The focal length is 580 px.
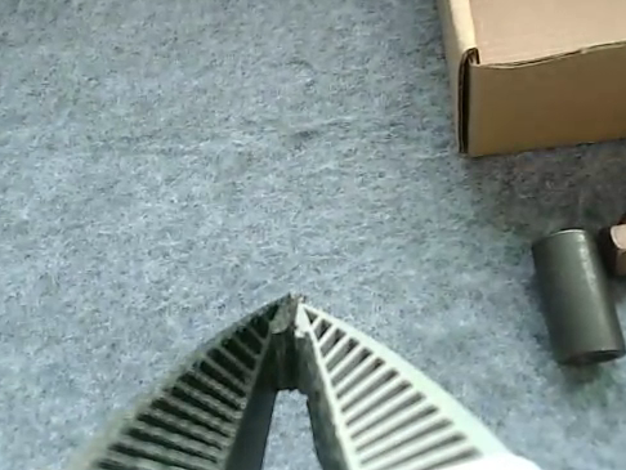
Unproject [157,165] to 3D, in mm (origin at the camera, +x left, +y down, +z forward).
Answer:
(60, -27, 226)

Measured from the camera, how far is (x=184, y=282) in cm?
20.2

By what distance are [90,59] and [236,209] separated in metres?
0.110

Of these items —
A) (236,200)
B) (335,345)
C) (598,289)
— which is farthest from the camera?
(236,200)

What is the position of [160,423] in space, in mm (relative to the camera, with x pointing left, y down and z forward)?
(24, 29, 92)

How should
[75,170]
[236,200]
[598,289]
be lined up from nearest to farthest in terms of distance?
[598,289], [236,200], [75,170]

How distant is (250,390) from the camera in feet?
0.335

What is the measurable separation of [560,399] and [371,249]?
7.0 cm

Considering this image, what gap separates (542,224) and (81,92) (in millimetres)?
194

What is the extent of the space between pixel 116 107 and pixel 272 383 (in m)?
0.168

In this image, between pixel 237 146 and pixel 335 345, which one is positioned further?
pixel 237 146

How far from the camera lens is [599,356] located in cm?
15.1

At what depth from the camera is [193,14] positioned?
0.254m

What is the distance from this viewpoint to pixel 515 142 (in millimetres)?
183

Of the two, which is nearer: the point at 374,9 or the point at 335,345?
the point at 335,345

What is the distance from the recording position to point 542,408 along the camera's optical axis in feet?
0.520

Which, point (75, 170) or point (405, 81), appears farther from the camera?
point (75, 170)

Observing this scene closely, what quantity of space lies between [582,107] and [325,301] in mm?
96

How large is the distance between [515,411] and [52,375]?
0.150 meters

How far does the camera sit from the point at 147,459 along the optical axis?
86 mm

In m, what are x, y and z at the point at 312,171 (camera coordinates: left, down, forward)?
(0.000, -0.023, 0.207)

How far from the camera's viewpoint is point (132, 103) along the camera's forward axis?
0.794 feet

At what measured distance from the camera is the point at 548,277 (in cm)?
15.9
